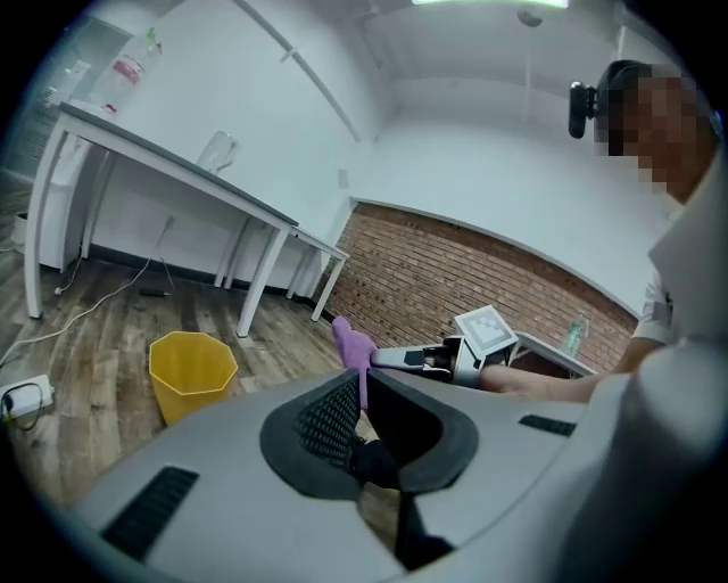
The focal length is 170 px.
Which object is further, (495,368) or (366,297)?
(366,297)

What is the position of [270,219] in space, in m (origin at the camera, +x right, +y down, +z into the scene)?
(-0.461, -0.336, 0.750)

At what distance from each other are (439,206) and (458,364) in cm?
160.5

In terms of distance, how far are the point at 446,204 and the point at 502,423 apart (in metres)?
1.712

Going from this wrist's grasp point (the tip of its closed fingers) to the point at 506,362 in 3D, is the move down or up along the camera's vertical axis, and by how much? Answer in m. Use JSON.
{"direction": "down", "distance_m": 0.044}

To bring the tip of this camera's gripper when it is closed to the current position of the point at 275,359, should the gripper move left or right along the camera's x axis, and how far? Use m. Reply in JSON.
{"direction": "left", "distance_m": 0.514}

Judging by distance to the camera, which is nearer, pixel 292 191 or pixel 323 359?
pixel 323 359

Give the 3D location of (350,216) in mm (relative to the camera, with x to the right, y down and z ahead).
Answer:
(-161, -867, 2011)

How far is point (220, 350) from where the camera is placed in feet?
1.317

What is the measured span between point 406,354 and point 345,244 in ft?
6.178

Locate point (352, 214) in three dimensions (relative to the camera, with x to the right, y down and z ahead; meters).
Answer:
(-0.147, -0.897, 2.012)

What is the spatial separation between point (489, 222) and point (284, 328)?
1883 mm

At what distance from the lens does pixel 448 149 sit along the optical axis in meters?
1.427

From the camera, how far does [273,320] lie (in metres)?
1.294

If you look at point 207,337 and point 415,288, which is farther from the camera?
point 415,288

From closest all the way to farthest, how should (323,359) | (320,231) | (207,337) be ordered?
(207,337) → (323,359) → (320,231)

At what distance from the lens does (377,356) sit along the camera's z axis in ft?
0.735

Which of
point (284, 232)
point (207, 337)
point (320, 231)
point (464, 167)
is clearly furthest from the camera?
point (320, 231)

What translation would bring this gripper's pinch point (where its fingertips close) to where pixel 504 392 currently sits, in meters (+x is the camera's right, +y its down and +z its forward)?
(0.153, 0.067, 0.036)

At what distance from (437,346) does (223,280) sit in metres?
1.732

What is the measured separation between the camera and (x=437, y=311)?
1.419 meters

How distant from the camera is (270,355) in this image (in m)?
0.883

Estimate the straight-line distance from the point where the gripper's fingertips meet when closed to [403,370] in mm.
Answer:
114

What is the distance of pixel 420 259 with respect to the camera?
1561mm

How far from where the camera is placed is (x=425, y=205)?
1474mm

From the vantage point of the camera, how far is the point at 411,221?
165.7cm

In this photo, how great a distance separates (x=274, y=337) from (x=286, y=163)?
145.3 cm
